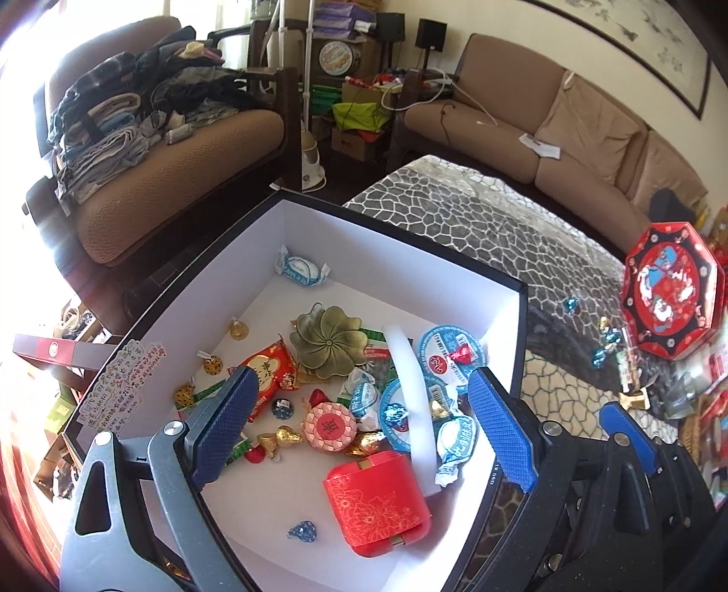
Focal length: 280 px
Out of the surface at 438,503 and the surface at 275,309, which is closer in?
the surface at 438,503

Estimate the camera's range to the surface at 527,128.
approx. 112.2 cm

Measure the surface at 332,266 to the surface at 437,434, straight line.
approx. 22.6 cm

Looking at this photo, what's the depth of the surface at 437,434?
approx. 20.8 cm

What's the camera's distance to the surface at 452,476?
approx. 17.8 cm

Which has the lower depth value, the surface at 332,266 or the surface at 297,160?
the surface at 332,266

